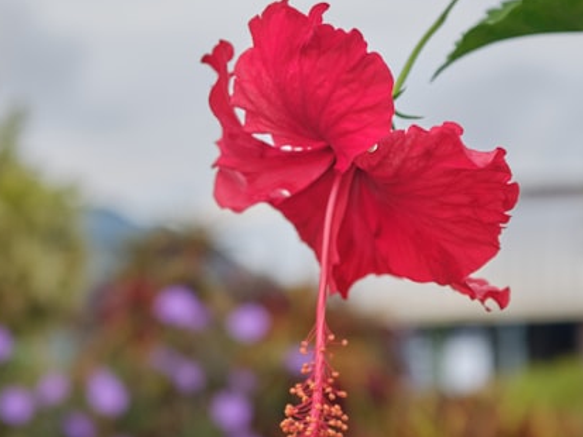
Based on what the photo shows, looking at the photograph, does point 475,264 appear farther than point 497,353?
No

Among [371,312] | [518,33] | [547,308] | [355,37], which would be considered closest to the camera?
[355,37]

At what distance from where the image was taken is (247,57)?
22.5 inches

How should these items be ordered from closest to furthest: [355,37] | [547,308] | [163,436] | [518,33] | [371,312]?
[355,37] < [518,33] < [163,436] < [371,312] < [547,308]

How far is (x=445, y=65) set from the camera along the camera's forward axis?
2.13 feet

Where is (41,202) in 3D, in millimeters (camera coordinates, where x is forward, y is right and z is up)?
(6816, -1414, 91)

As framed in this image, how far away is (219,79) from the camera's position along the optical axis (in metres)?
0.58

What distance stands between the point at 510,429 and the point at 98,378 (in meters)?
1.68

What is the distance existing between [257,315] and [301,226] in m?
4.69

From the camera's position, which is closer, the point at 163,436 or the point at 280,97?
the point at 280,97

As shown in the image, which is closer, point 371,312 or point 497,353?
point 371,312

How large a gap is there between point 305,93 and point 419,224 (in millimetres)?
90

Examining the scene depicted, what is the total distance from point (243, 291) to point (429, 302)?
7808mm

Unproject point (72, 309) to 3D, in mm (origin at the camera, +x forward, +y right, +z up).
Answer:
(6883, -1252, -521)

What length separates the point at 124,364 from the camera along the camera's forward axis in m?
4.95

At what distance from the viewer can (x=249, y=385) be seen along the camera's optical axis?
4.96 m

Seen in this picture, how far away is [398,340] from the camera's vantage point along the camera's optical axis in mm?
6938

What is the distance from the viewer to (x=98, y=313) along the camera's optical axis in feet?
21.2

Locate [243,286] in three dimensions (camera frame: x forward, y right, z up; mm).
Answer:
(6216, -248, -354)

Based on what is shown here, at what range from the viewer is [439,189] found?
0.58m

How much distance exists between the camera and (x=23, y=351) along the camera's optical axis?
5343mm

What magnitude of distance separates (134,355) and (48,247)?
1.89m

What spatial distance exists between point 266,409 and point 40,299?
2.10m
